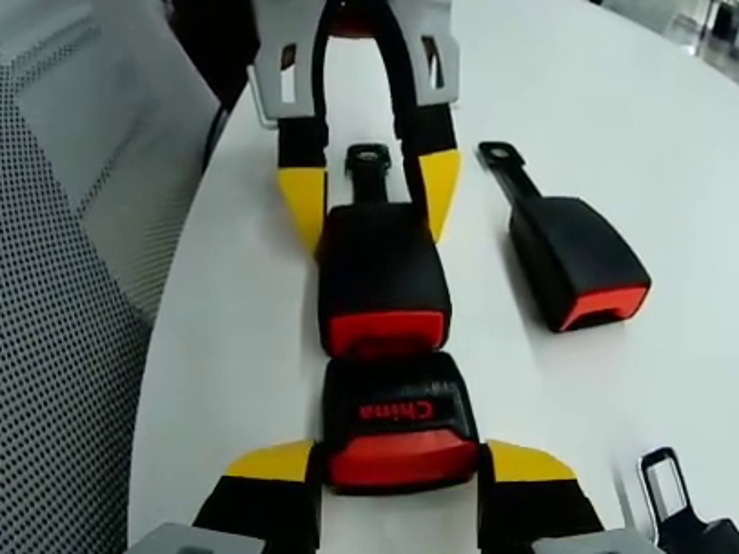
Q: Can you estimate how far the spot at [166, 464] is from the spot at [354, 355]? (Unit: metres)
A: 0.091
Q: I need to know: is the spot at [518, 73] nearer the camera than the spot at [423, 311] is? Answer yes or no.
A: No.
Q: The spot at [86, 444] — depth? (Unit: metres)
A: 0.133
